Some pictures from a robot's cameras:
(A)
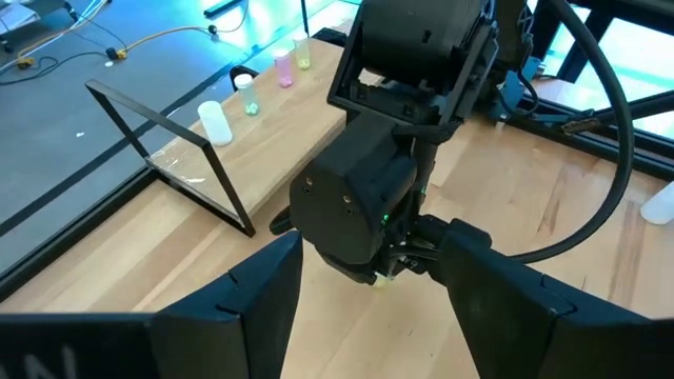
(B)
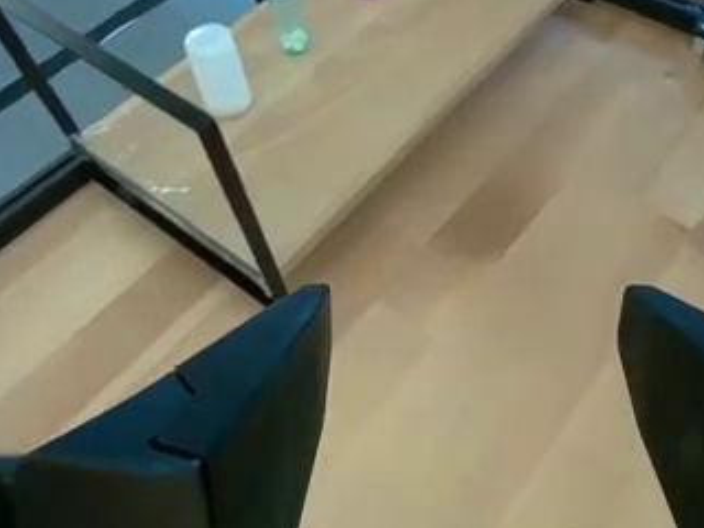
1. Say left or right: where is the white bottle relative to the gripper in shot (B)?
left
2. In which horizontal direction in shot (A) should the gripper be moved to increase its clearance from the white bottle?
right
